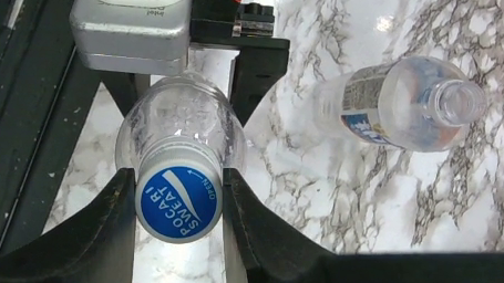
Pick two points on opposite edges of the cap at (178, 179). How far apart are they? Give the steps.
True size: about 3.1 cm
Endpoints: (178, 140), (178, 242)
Size in the image = 242 - 140 = 102 px
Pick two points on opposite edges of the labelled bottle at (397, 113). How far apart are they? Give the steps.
True size: about 6.5 cm
Endpoints: (392, 145), (407, 58)
Size in the image = sqrt((407 - 392)^2 + (145 - 58)^2) = 88 px
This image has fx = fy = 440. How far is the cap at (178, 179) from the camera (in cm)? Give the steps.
Depth = focal length * true size / size in the image = 440 * 3.1 / 102 = 13.4 cm
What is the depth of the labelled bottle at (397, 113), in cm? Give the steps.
Depth = focal length * true size / size in the image = 440 * 6.5 / 88 = 32.5 cm
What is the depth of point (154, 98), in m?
0.175
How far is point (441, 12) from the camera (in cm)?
47.4
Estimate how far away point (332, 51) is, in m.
0.462
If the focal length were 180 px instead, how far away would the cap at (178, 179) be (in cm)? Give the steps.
Depth = focal length * true size / size in the image = 180 * 3.1 / 102 = 5.5 cm
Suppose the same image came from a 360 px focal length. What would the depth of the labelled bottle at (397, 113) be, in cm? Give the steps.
Depth = focal length * true size / size in the image = 360 * 6.5 / 88 = 26.6 cm
